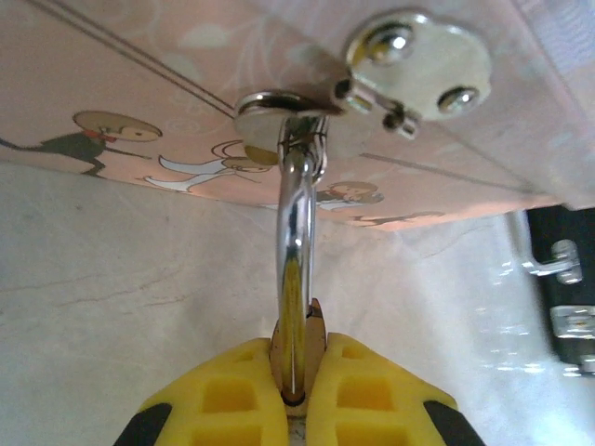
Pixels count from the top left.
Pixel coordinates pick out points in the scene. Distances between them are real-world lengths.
### what is distance between the spot at (320, 222) and the spot at (493, 261)
I get 186 mm.

### Tell which is farther away: the spot at (229, 422) or the spot at (493, 261).
Probably the spot at (493, 261).

### What's the depth to the spot at (551, 348)?
Estimated at 330 mm.

### How far away from the viewer does the spot at (26, 238) sit?
The camera is 76 mm from the spot at (26, 238).

### Can you tell me which is farther away, the spot at (320, 222) or the spot at (474, 424)?
The spot at (474, 424), by depth.

### Camera distance of the spot at (490, 219)?
273 mm.

